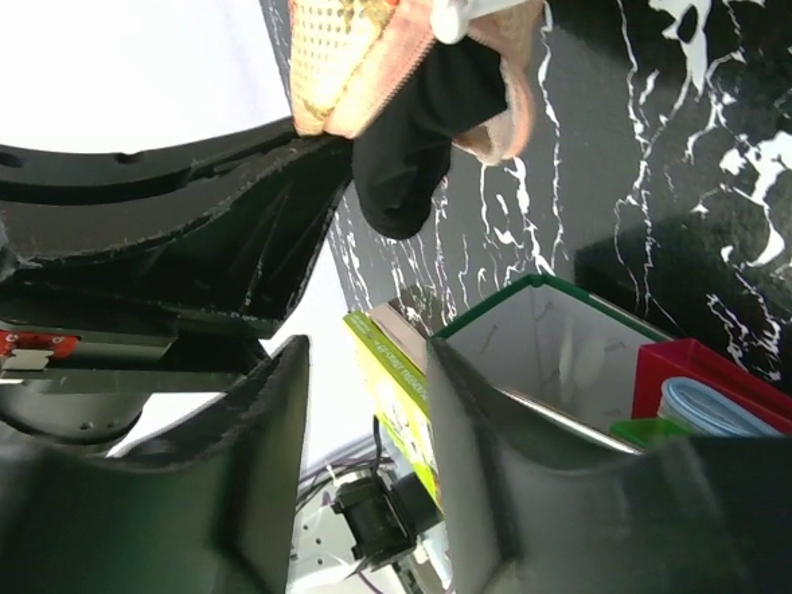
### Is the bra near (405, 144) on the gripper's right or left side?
right

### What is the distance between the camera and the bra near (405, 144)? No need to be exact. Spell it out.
thirteen centimetres

